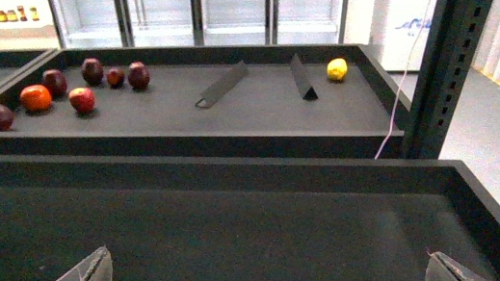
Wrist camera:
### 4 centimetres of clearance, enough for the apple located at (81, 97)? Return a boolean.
false

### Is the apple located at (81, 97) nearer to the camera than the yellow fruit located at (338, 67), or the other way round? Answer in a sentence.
Looking at the yellow fruit located at (338, 67) and the apple located at (81, 97), the camera sits closer to the apple.

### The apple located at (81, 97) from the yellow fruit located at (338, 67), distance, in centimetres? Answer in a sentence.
Measured in 3D, the distance from the apple located at (81, 97) to the yellow fruit located at (338, 67) is 85.5 centimetres.

